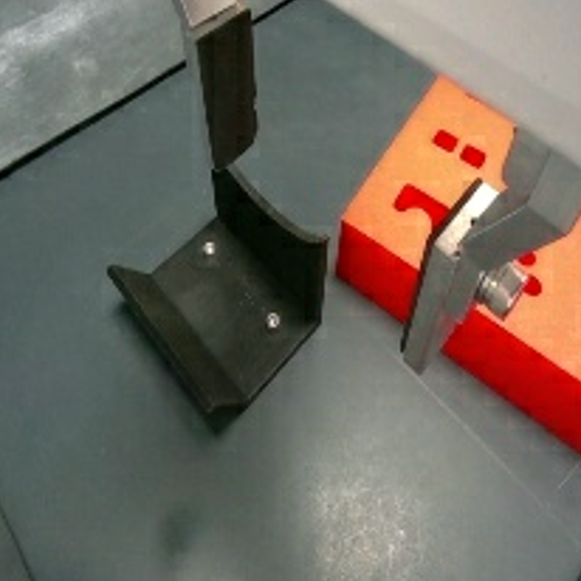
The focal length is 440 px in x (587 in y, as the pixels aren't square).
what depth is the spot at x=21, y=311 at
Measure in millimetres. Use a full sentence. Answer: The estimated depth of the spot at x=21, y=311 from the camera is 347 millimetres.
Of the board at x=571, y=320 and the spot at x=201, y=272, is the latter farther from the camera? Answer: yes
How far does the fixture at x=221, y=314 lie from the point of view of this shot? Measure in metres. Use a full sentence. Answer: The z-distance from the camera to the fixture at x=221, y=314 is 0.34 metres.
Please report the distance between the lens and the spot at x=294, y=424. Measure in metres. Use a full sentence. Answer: The camera sees the spot at x=294, y=424 at a depth of 0.31 metres.
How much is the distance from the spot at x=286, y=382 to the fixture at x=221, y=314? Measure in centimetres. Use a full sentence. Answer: The distance of the spot at x=286, y=382 from the fixture at x=221, y=314 is about 6 centimetres.
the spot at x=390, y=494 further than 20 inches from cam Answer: no
